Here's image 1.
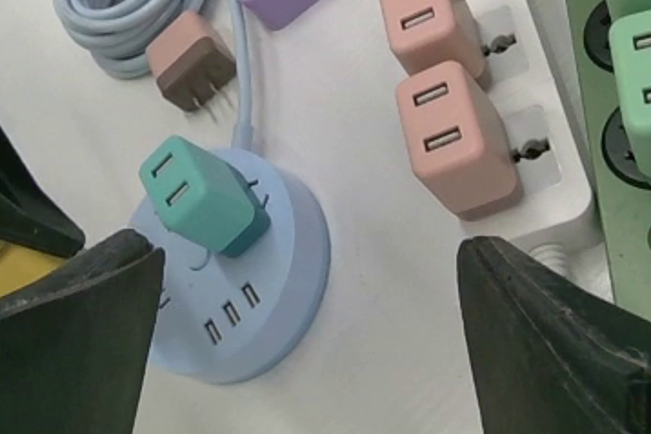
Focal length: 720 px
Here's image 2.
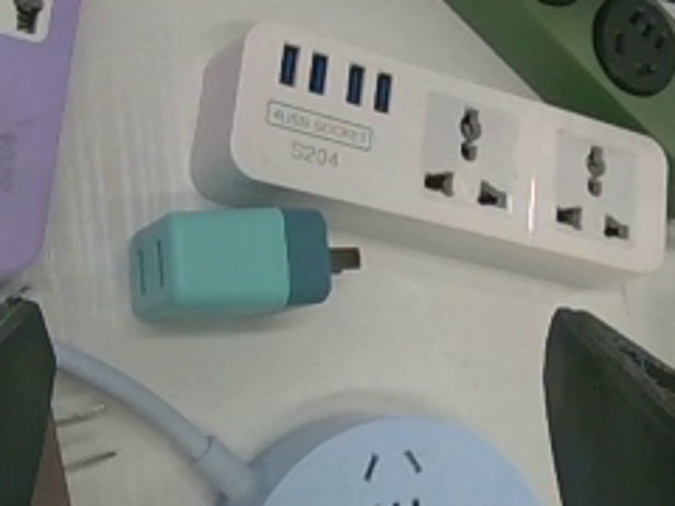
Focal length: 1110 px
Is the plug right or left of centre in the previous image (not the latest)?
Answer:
left
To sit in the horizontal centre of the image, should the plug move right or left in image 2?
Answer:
right
